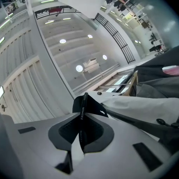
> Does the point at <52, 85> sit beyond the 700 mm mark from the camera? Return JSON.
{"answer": true}
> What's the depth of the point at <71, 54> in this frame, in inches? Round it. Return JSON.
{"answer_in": 186}
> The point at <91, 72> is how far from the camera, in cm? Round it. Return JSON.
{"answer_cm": 481}
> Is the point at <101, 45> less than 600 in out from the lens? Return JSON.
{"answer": true}
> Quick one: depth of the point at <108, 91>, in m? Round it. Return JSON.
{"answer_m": 2.53}
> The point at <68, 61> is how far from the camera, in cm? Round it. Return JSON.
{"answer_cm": 461}
